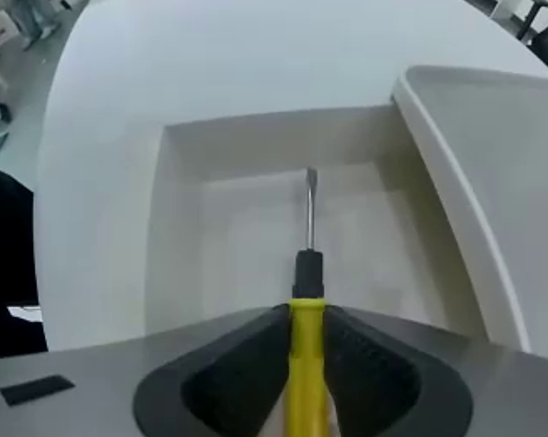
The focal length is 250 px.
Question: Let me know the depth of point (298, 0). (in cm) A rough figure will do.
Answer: 27

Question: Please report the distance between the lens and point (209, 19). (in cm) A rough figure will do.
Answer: 26

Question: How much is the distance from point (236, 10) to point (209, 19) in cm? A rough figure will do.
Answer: 4

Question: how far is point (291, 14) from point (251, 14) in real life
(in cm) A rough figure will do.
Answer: 5

